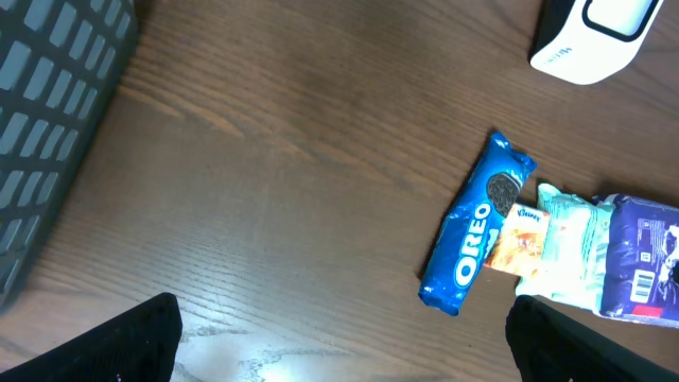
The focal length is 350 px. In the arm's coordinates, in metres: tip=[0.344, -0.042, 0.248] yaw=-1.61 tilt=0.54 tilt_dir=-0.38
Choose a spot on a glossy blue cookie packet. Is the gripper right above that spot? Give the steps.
Glossy blue cookie packet: pixel (472, 224)
Spot straight below the gripper: (290, 236)
Offset right in the picture ≈ 0.181 m
Offset up in the picture ≈ 0.016 m
Picture right, in the arm's axes = (cos(yaw), sin(yaw)) = (cos(-1.61), sin(-1.61)) = (-0.039, -0.999)
Picture up, in the arm's axes = (-sin(yaw), cos(yaw)) = (0.999, -0.039)
Move = offset right · picture right + offset up · picture up = 0.181 · (-0.039, -0.999) + 0.016 · (0.999, -0.039) = (0.009, -0.181) m
New position = tip + move = (0.344, -0.042) + (0.009, -0.181) = (0.353, -0.223) m
Distance to move = √(0.009² + (-0.181)²) = 0.181 m
Lined up (within 0.02 m)? 0.181 ≥ 0.02, so no
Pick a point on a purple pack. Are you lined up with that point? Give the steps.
Purple pack: pixel (640, 300)
Spot straight below the gripper: (290, 236)
Offset right in the picture ≈ 0.350 m
Offset up in the picture ≈ -0.059 m
Picture right, in the arm's axes = (cos(yaw), sin(yaw)) = (cos(-1.61), sin(-1.61)) = (-0.039, -0.999)
Picture up, in the arm's axes = (-sin(yaw), cos(yaw)) = (0.999, -0.039)
Move = offset right · picture right + offset up · picture up = 0.350 · (-0.039, -0.999) + (-0.059) · (0.999, -0.039) = (-0.073, -0.347) m
New position = tip + move = (0.344, -0.042) + (-0.073, -0.347) = (0.271, -0.389) m
Distance to move = √((-0.073)² + (-0.347)²) = 0.355 m
Lined up (within 0.02 m)? 0.355 ≥ 0.02, so no
